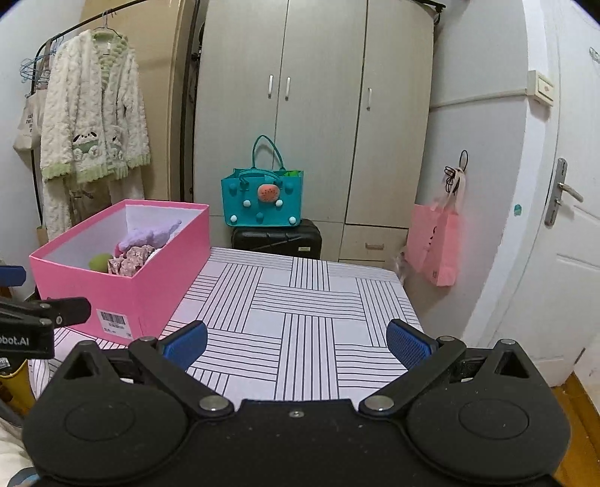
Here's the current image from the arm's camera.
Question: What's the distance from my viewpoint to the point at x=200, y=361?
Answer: Somewhere near 30.0 centimetres.

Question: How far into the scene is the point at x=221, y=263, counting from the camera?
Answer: Looks like 52.3 centimetres.

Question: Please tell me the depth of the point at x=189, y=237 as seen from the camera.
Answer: Roughly 40.9 centimetres.

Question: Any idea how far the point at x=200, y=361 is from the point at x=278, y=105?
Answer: Somewhere around 102.8 centimetres.

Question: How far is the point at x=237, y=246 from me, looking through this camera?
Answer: Roughly 103.1 centimetres from the viewpoint.

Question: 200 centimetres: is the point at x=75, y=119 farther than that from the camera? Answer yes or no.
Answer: no

